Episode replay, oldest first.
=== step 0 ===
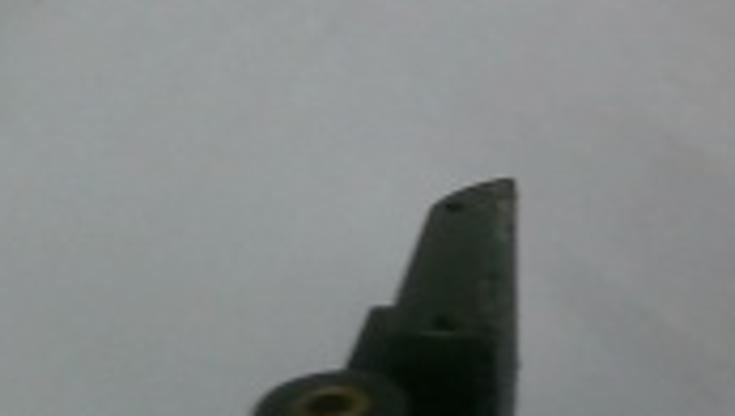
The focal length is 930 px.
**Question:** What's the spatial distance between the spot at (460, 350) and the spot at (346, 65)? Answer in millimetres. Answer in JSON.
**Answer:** {"answer_mm": 109}

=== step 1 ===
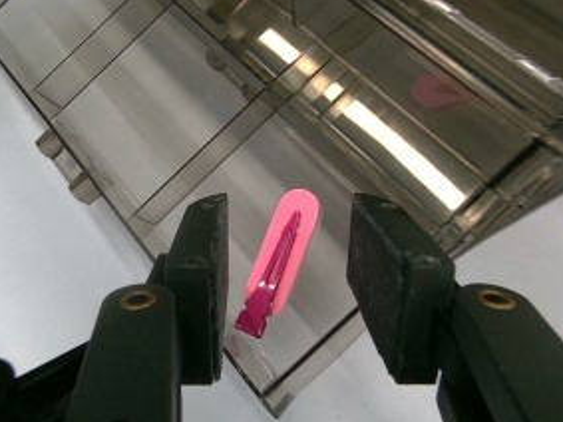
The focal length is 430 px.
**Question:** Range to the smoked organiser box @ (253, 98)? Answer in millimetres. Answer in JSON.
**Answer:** {"answer_mm": 207}

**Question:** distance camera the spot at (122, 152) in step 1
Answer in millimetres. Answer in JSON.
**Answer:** {"answer_mm": 209}

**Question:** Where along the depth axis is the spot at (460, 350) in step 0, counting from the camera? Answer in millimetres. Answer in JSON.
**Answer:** {"answer_mm": 72}

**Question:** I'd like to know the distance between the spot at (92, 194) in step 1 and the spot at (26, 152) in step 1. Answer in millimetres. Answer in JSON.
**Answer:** {"answer_mm": 93}

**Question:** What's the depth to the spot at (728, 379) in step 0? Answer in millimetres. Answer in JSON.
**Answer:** {"answer_mm": 135}

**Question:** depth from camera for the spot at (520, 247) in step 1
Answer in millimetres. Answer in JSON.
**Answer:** {"answer_mm": 175}

